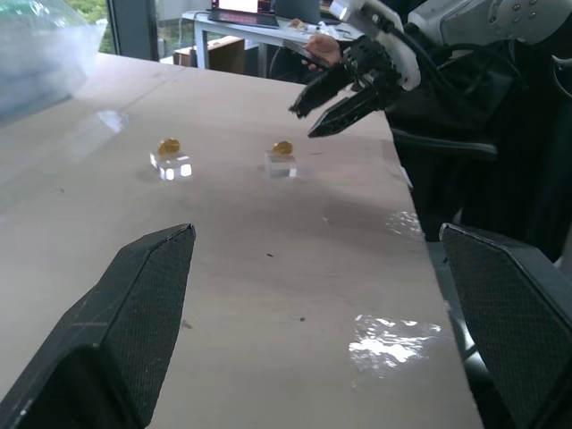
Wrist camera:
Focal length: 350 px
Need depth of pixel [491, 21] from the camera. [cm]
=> 29.8 cm
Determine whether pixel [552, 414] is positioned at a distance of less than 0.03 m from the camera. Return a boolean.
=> False
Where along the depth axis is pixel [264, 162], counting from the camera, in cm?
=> 39.6 cm
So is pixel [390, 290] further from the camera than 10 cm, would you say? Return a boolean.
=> True
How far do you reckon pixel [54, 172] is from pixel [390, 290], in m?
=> 0.326 m
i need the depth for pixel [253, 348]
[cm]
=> 20.6 cm
